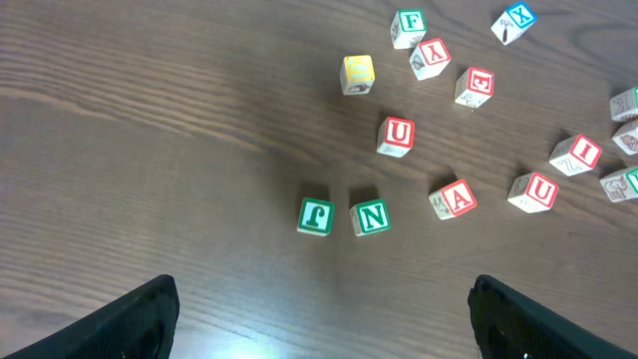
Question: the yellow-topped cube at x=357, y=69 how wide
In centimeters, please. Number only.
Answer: 3.5

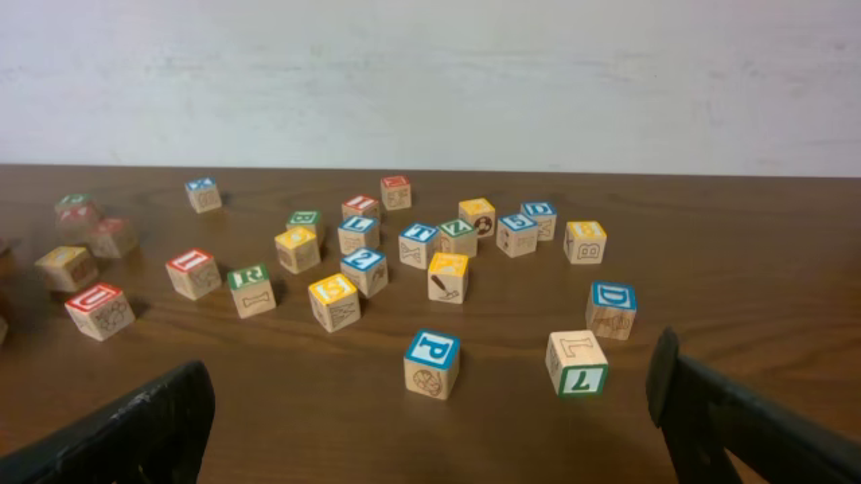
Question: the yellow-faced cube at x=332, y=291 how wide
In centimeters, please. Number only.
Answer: 3.8

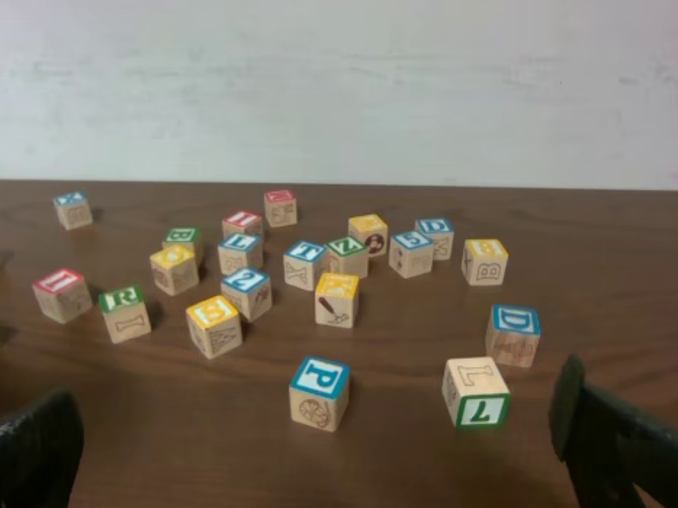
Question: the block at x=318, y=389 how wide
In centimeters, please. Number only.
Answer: 3.6

